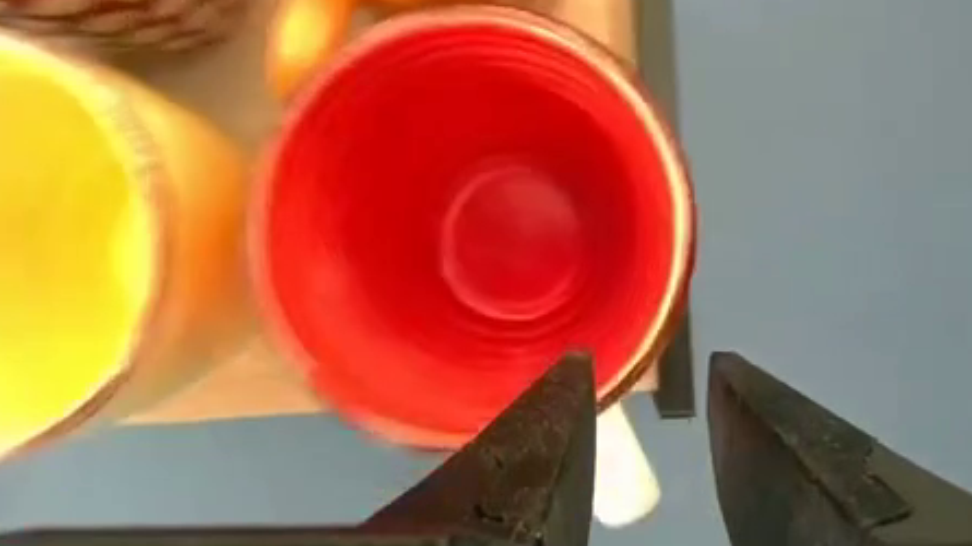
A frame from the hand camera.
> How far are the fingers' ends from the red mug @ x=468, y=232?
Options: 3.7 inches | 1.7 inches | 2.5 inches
3.7 inches
